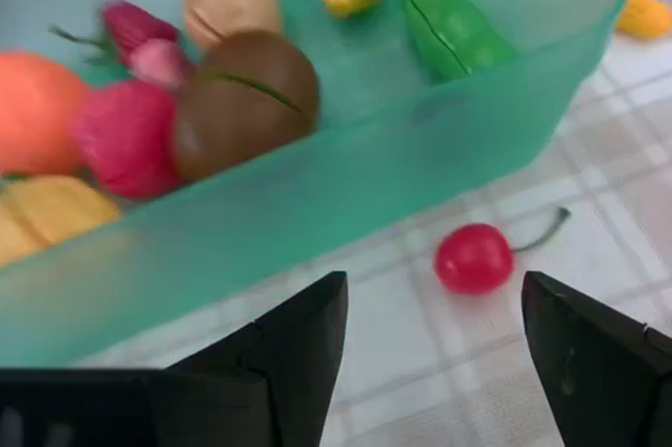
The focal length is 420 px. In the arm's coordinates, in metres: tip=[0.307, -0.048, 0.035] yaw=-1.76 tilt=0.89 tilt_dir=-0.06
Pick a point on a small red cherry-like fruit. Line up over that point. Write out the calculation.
Small red cherry-like fruit: pixel (475, 257)
Where the gripper would land: (448, 331)
Gap right in the image ≈ 0.011 m
Gap up in the image ≈ 0.018 m
Image right, in the arm's axes = (cos(yaw), sin(yaw)) = (cos(-1.76), sin(-1.76)) = (-0.188, -0.982)
Image up, in the arm's axes = (-sin(yaw), cos(yaw)) = (0.982, -0.188)
Move = gap right * image right + gap up * image up = 0.011 * (-0.188, -0.982) + 0.018 * (0.982, -0.188) = (0.016, -0.014) m
New position = tip + move = (0.307, -0.048) + (0.016, -0.014) = (0.323, -0.062) m
Length of the move = sqrt(0.016^2 + (-0.014)^2) = 0.021 m
Lined up before the move (within 0.02 m)? 0.021 >= 0.02, so no
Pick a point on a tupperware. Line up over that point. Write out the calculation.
Tupperware: pixel (419, 137)
Where the gripper would land: (448, 331)
Gap right in the image ≈ -0.003 m
Gap up in the image ≈ 0.040 m
Image right, in the arm's axes = (cos(yaw), sin(yaw)) = (cos(-1.76), sin(-1.76)) = (-0.188, -0.982)
Image up, in the arm's axes = (-sin(yaw), cos(yaw)) = (0.982, -0.188)
Move = gap right * image right + gap up * image up = -0.003 * (-0.188, -0.982) + 0.040 * (0.982, -0.188) = (0.040, -0.005) m
New position = tip + move = (0.307, -0.048) + (0.040, -0.005) = (0.347, -0.053) m
Length of the move = sqrt(0.040^2 + (-0.005)^2) = 0.040 m
Lined up before the move (within 0.02 m)? 0.040 >= 0.02, so no
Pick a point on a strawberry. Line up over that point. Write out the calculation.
Strawberry: pixel (126, 118)
Where the gripper would land: (448, 331)
Gap right in the image ≈ -0.111 m
Gap up in the image ≈ 0.071 m
Image right, in the arm's axes = (cos(yaw), sin(yaw)) = (cos(-1.76), sin(-1.76)) = (-0.188, -0.982)
Image up, in the arm's axes = (-sin(yaw), cos(yaw)) = (0.982, -0.188)
Move = gap right * image right + gap up * image up = -0.111 * (-0.188, -0.982) + 0.071 * (0.982, -0.188) = (0.091, 0.096) m
New position = tip + move = (0.307, -0.048) + (0.091, 0.096) = (0.398, 0.048) m
Length of the move = sqrt(0.091^2 + 0.096^2) = 0.132 m
Lined up before the move (within 0.02 m)? 0.132 >= 0.02, so no
